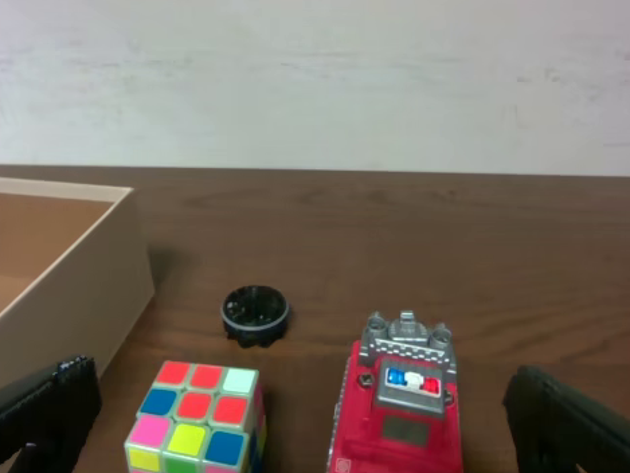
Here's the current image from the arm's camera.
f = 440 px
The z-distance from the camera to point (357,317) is 36.2 cm.
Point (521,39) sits 54.3 cm from the camera.
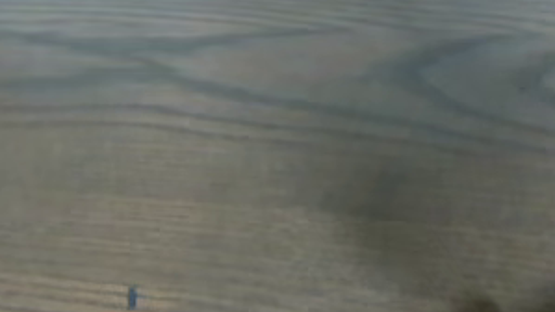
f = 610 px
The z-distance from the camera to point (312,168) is 40.8 cm.
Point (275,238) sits 39.0 cm from the camera.
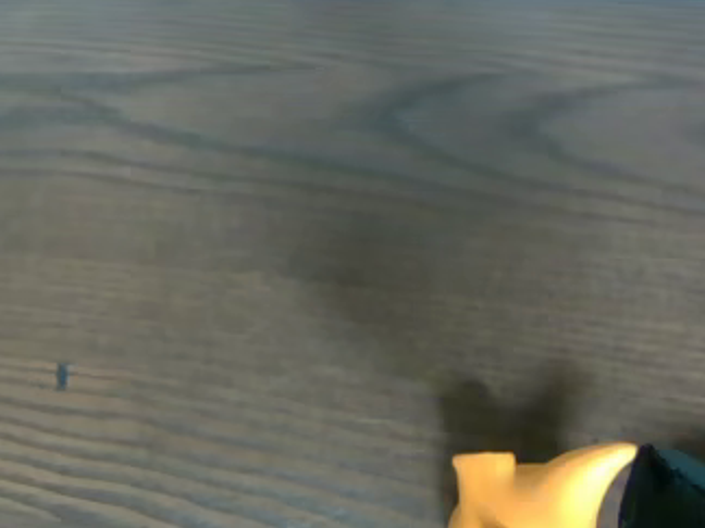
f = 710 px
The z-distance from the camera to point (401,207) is 41.1 cm.
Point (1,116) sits 44.7 cm from the camera.
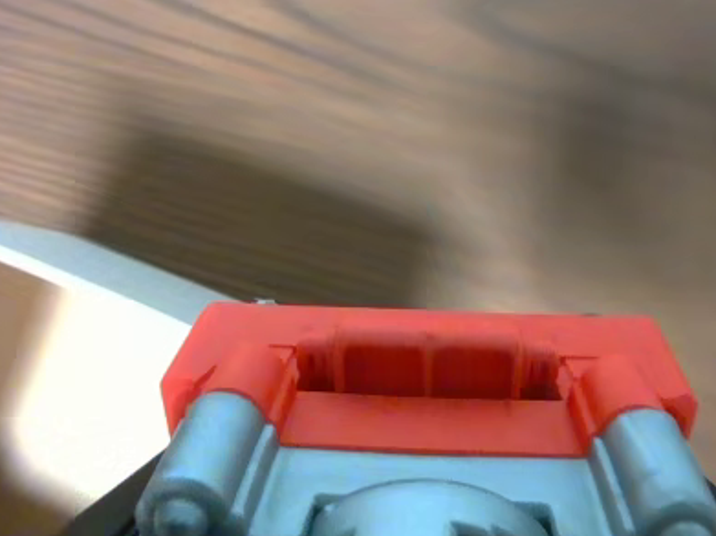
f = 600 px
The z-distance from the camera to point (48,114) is 32.7 cm.
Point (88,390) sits 31.3 cm from the camera.
